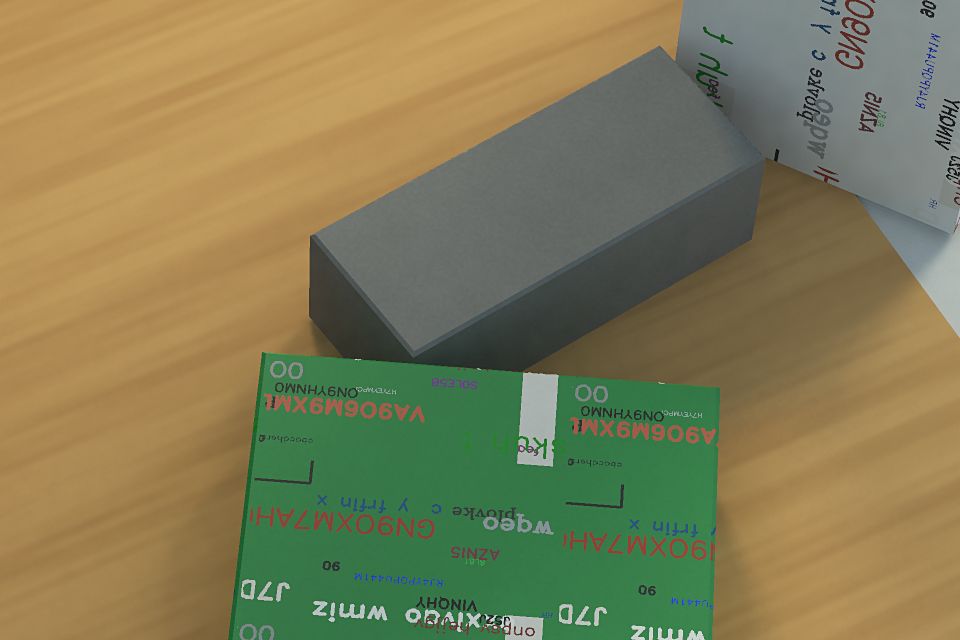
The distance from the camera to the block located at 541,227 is 27.3in.
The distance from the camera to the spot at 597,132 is 27.9in.
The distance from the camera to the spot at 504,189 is 27.5in.
